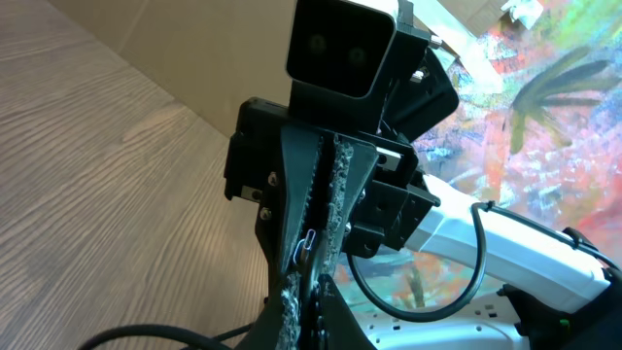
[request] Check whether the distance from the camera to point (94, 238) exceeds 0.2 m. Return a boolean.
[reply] True
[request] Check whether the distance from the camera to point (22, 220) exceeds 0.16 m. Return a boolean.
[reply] True
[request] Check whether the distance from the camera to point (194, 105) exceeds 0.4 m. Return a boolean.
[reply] True
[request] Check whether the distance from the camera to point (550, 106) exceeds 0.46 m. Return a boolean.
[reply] True
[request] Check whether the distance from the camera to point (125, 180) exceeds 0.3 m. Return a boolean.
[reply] True
